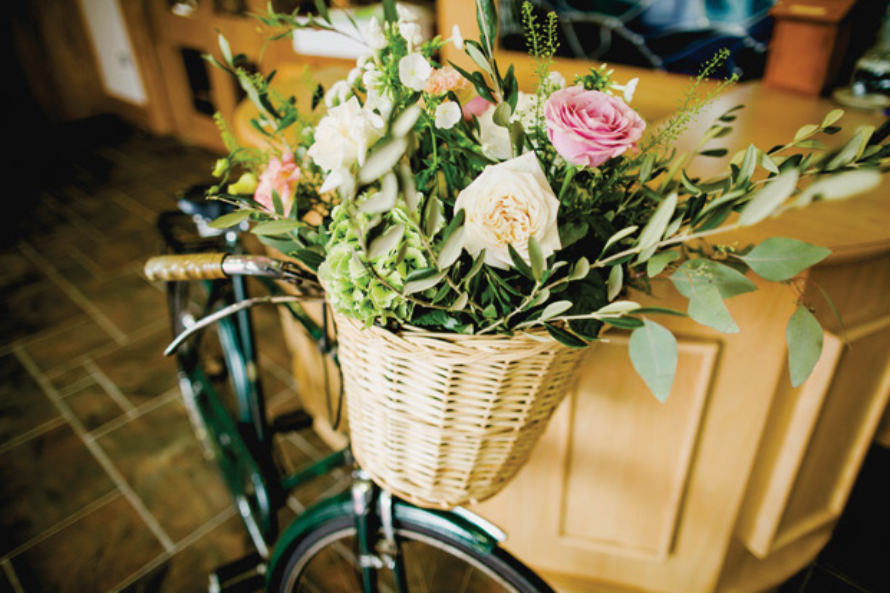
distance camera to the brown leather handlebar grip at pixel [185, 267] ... 1005 millimeters
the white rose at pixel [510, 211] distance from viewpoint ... 679 millimeters
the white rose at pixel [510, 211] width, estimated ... 100 millimeters
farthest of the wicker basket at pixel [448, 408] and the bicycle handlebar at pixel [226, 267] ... the bicycle handlebar
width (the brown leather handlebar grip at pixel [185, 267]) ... 32 millimeters
